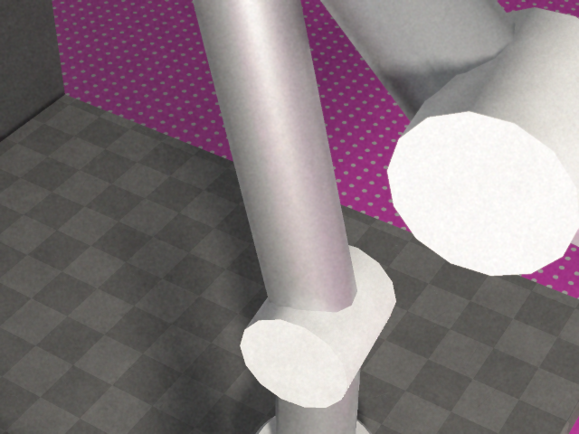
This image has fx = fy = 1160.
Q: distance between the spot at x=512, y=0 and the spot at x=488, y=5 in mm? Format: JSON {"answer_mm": 2624}
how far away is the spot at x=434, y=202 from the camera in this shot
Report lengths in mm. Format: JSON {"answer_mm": 520}
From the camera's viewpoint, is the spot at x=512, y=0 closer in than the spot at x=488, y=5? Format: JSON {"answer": false}
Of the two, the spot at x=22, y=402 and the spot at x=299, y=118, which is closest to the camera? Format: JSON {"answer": "spot at x=299, y=118"}
